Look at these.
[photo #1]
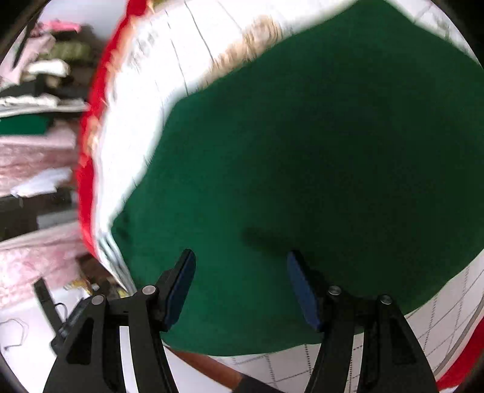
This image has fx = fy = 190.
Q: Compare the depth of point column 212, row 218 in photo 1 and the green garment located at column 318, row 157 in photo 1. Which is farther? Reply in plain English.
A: Comparing point column 212, row 218 in photo 1 with the green garment located at column 318, row 157 in photo 1, the object at greater depth is point column 212, row 218 in photo 1.
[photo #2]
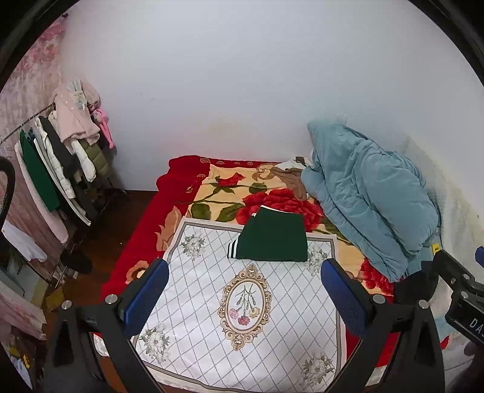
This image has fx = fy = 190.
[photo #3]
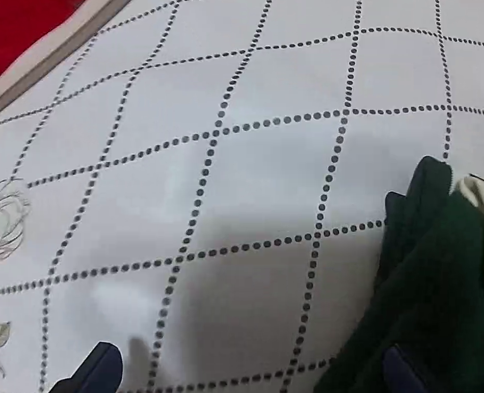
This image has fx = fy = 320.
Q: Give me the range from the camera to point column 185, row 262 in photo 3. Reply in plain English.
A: Point column 185, row 262 in photo 3 lies at roughly 5.1 inches from the camera.
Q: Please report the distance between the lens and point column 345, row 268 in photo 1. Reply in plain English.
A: From the lens, point column 345, row 268 in photo 1 is about 4.3 inches away.
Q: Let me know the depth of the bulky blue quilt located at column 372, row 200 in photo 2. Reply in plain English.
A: The distance between the lens and the bulky blue quilt located at column 372, row 200 in photo 2 is 30.1 inches.
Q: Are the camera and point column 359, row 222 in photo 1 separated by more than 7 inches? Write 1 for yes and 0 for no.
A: 0
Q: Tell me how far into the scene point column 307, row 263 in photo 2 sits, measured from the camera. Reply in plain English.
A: Point column 307, row 263 in photo 2 lies at roughly 31.5 inches from the camera.
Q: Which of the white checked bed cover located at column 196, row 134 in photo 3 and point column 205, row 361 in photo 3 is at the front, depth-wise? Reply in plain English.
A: Weighing the white checked bed cover located at column 196, row 134 in photo 3 against point column 205, row 361 in photo 3 for camera distance, the nearer is point column 205, row 361 in photo 3.
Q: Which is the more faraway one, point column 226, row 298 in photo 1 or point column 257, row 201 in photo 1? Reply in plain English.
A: For point column 226, row 298 in photo 1 versus point column 257, row 201 in photo 1, the deeper object is point column 226, row 298 in photo 1.
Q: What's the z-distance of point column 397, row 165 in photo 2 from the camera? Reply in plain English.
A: Point column 397, row 165 in photo 2 is at a depth of 27.0 inches.
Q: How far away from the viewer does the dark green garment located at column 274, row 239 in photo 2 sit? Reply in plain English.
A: Along the camera's viewing axis, the dark green garment located at column 274, row 239 in photo 2 is 35.0 inches out.
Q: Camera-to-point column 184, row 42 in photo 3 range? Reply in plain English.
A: Point column 184, row 42 in photo 3 is at a depth of 6.7 inches.
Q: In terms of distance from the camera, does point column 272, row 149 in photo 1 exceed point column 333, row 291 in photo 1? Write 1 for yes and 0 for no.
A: 1
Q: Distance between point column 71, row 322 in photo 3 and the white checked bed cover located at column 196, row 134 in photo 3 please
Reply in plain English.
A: From point column 71, row 322 in photo 3 to the white checked bed cover located at column 196, row 134 in photo 3 it is 4.2 inches.
